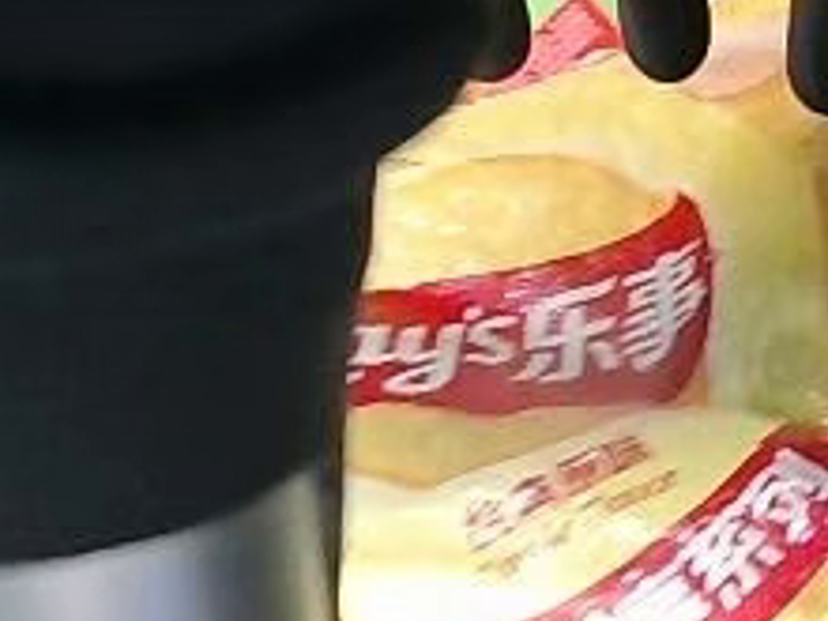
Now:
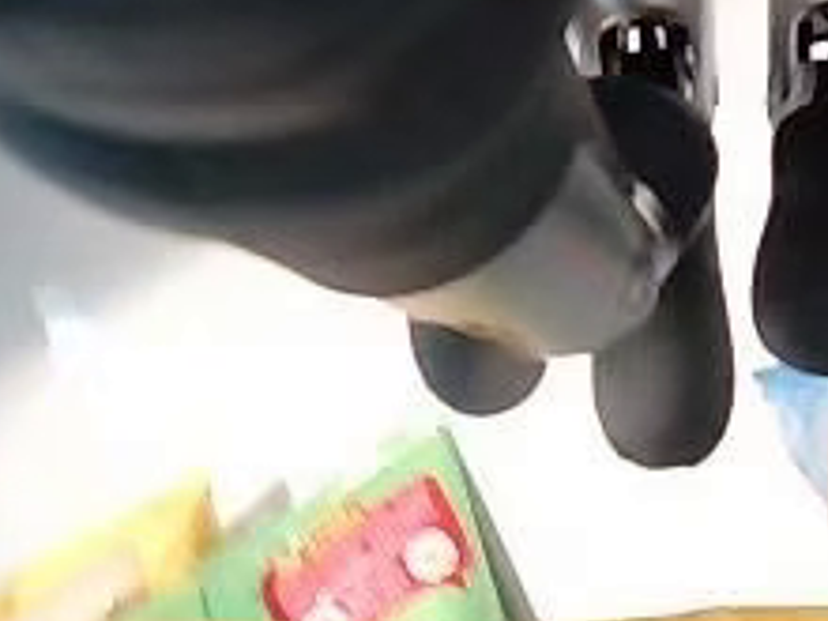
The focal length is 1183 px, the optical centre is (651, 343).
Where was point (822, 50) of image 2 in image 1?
moved
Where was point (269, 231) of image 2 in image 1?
moved
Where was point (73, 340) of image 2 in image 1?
out of view
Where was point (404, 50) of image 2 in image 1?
on the gripper
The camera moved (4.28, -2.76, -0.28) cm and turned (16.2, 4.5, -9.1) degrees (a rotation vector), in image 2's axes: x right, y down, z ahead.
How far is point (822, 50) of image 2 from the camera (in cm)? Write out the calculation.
In image 1: it moved, so can't triangulate
Depth ≈ 14.0 cm
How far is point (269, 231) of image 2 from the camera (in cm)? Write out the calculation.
In image 1: it moved, so can't triangulate
Depth ≈ 7.3 cm
